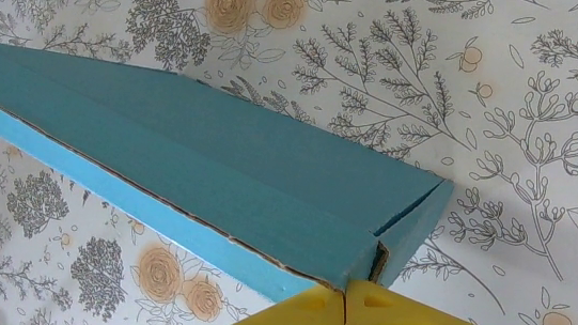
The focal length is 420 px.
the box at [282, 202] L/R ... Left.
end effector to the box at [282, 202] axial ... 28 mm.
the box at [282, 202] height off gripper centerline, wrist view ... 8 mm up.
